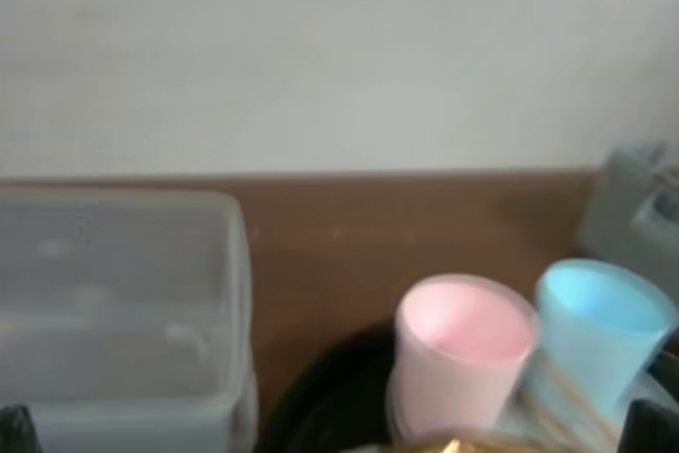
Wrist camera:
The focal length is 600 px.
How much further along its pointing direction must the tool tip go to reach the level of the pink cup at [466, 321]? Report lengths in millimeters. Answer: 236
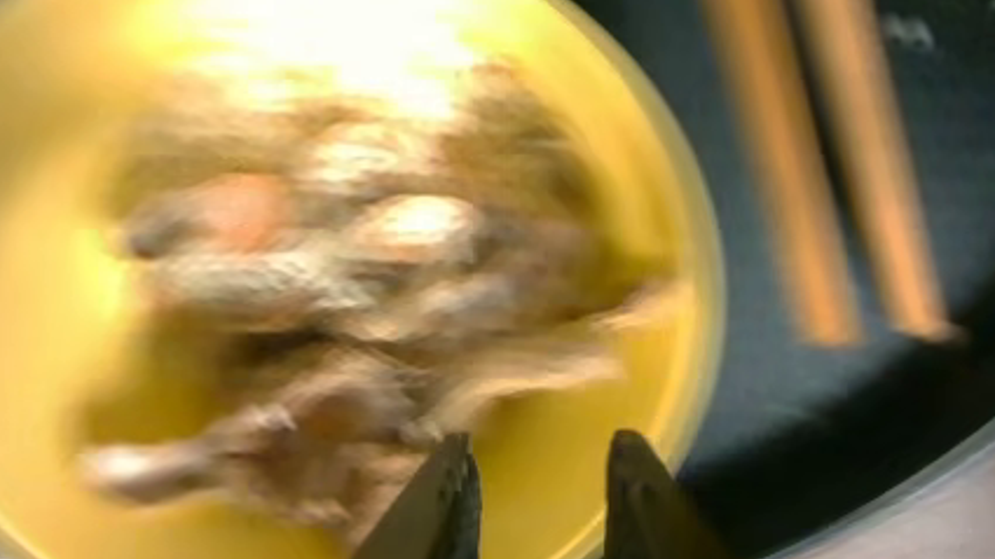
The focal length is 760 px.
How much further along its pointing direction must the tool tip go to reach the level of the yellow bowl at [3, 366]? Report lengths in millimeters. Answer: 25
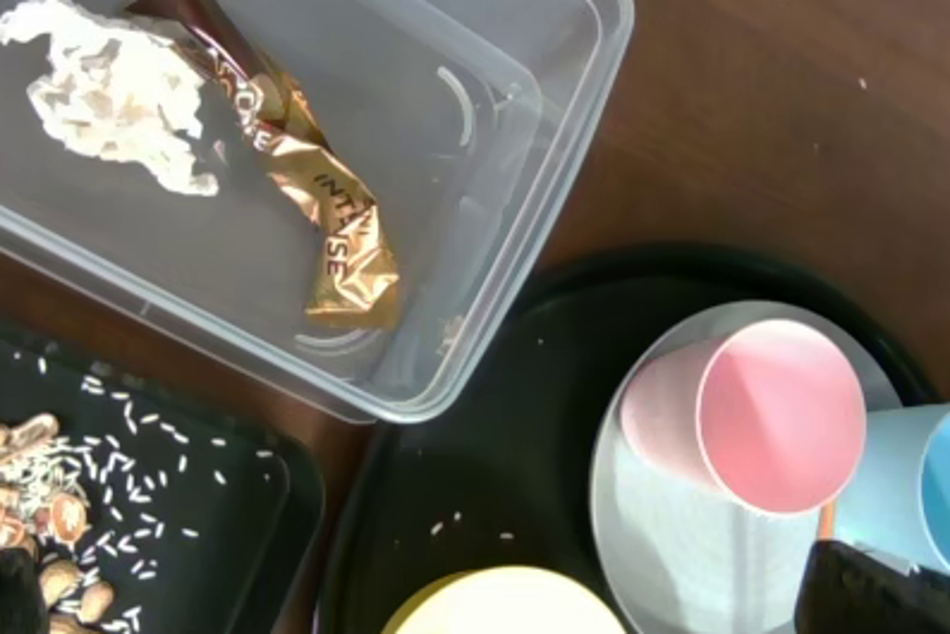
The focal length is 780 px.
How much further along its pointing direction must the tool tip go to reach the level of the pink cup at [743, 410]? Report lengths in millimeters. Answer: 201
